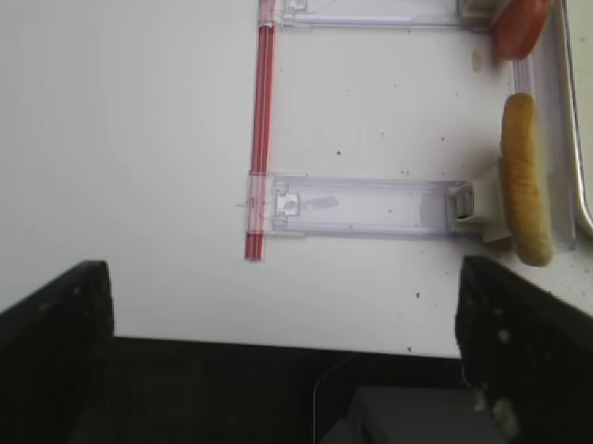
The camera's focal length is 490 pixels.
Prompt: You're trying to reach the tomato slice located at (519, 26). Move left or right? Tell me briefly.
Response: Right!

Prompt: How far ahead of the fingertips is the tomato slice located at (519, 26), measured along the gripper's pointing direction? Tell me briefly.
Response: Looks like 7.4 in.

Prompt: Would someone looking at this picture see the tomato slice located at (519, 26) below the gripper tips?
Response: No.

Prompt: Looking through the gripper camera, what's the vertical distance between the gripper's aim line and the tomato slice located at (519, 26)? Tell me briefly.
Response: 1.9 in up in the tool frame.

